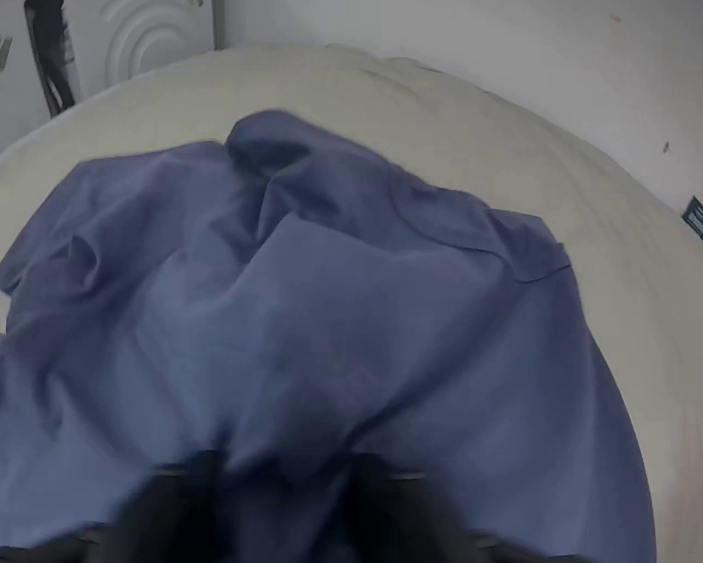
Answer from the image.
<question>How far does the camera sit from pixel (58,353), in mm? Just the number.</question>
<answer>121</answer>
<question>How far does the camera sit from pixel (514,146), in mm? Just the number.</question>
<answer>396</answer>
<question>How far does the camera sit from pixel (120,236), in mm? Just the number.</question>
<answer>164</answer>
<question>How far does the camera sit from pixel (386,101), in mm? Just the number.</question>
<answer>401</answer>
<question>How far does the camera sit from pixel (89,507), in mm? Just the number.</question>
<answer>81</answer>
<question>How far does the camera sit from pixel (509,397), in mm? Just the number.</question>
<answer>158</answer>
